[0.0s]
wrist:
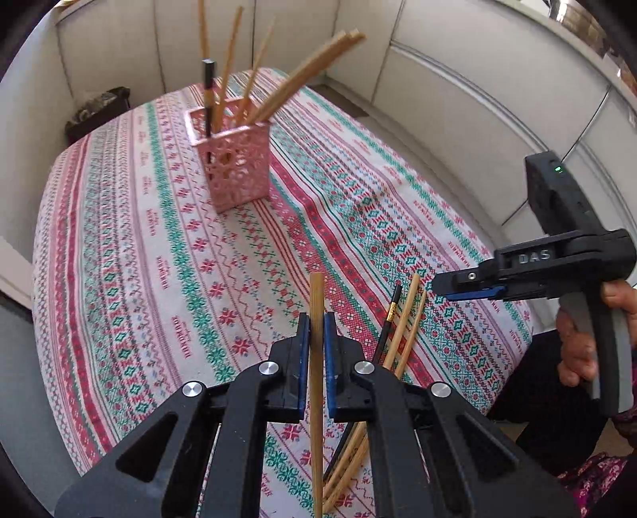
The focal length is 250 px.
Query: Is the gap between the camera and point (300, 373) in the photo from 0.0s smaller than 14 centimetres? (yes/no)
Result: Yes
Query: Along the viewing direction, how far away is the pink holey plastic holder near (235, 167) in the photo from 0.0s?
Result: 22.5 centimetres
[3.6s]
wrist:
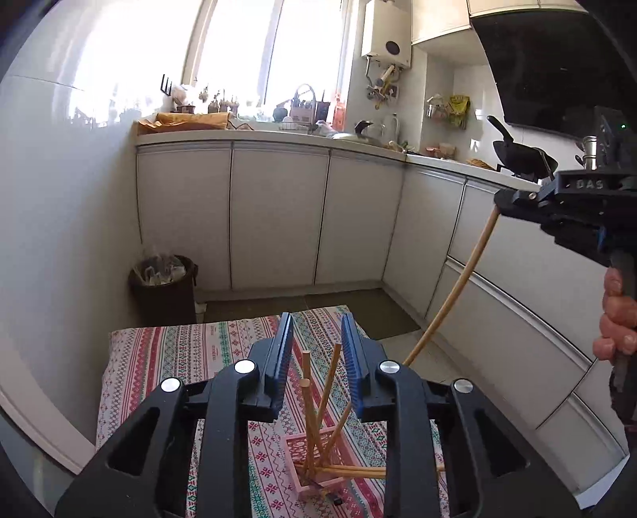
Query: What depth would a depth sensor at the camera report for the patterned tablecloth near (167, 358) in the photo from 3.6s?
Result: 40.1 centimetres
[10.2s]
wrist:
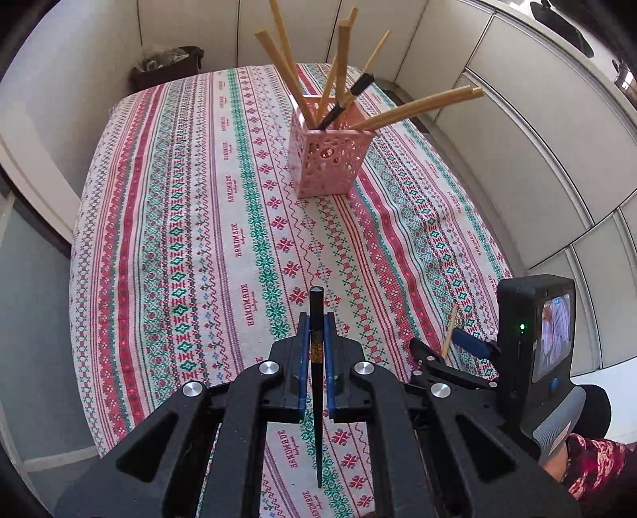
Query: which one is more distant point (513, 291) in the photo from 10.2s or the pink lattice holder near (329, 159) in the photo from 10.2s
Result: The pink lattice holder near (329, 159) in the photo from 10.2s
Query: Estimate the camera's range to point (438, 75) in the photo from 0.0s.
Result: 58.1 centimetres
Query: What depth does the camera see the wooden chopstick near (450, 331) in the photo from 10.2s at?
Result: 24.2 centimetres
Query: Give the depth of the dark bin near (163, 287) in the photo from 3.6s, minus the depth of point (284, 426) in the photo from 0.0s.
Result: 52.1 centimetres
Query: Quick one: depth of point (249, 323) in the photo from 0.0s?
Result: 19.7 centimetres
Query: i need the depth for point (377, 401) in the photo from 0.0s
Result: 6.2 centimetres
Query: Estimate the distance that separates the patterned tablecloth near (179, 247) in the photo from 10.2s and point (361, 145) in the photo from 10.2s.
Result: 21.5 centimetres
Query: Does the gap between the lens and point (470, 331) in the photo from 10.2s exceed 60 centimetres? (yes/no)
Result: No
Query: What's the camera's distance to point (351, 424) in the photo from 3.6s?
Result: 34.7 centimetres
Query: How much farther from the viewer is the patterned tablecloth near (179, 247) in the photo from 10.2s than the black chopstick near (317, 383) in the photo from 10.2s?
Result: 12.3 centimetres
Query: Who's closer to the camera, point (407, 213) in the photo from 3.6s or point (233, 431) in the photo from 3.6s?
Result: Point (233, 431) in the photo from 3.6s
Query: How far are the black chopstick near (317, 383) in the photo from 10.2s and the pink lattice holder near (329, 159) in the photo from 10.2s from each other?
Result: 20.3 centimetres
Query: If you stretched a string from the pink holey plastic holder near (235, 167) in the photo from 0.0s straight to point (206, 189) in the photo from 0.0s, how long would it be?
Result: 6.2 centimetres
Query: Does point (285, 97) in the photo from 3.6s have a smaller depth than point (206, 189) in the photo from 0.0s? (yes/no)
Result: No
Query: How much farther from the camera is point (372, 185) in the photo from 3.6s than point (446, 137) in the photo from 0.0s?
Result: 37.8 centimetres
